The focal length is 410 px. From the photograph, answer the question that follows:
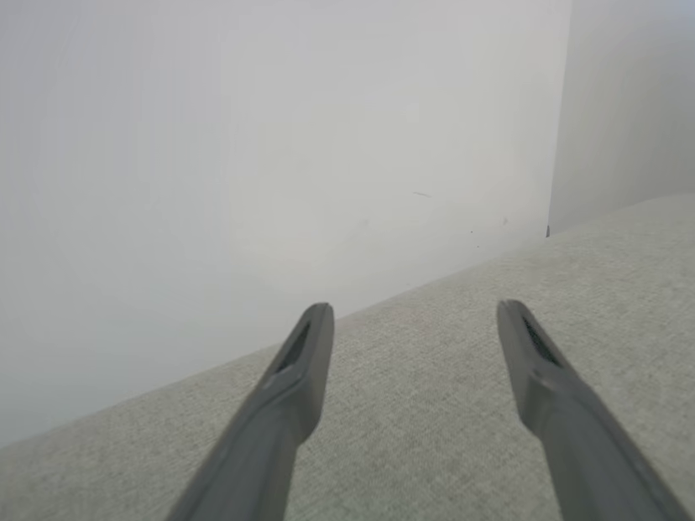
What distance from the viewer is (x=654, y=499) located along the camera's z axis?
51 millimetres

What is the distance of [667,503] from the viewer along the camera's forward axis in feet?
0.164

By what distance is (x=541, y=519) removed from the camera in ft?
0.382

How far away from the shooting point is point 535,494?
0.124 m

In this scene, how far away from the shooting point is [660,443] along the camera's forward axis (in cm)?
12.9

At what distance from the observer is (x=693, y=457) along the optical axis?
121mm

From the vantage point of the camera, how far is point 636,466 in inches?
2.19
